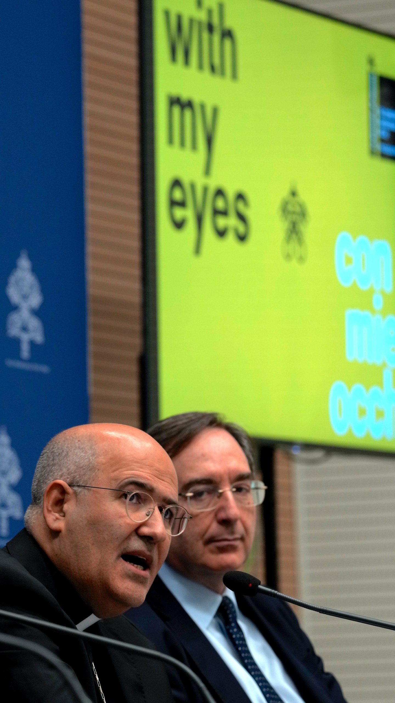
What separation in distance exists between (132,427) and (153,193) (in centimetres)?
314

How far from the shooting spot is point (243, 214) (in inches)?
313

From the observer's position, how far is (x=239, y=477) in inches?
217

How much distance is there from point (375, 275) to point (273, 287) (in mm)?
886

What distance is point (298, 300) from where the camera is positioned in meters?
8.19

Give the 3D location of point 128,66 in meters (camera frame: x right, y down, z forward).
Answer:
(-0.38, -1.57, 11.92)

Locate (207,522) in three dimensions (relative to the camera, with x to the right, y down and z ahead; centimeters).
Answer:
(3, 42, 538)

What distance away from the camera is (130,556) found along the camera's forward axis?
3.95m

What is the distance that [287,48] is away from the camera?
8.52 m

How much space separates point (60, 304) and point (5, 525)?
0.86 metres

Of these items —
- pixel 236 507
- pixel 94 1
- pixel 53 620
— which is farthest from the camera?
pixel 94 1

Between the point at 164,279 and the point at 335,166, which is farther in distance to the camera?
the point at 335,166

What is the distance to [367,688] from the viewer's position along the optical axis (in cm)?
1237

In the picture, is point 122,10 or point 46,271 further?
point 122,10

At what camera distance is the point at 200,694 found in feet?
15.1

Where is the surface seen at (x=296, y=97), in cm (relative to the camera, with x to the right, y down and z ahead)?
(39, -100, 852)

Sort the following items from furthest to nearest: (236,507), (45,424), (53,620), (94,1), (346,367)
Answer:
(94,1) > (346,367) > (45,424) > (236,507) > (53,620)

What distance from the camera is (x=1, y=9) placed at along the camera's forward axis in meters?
6.59

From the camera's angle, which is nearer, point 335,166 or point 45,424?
point 45,424

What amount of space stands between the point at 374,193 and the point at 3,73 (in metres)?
2.77

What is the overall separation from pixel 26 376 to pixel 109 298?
4.94 m

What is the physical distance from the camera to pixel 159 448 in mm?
4160

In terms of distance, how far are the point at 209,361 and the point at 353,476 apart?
5714mm
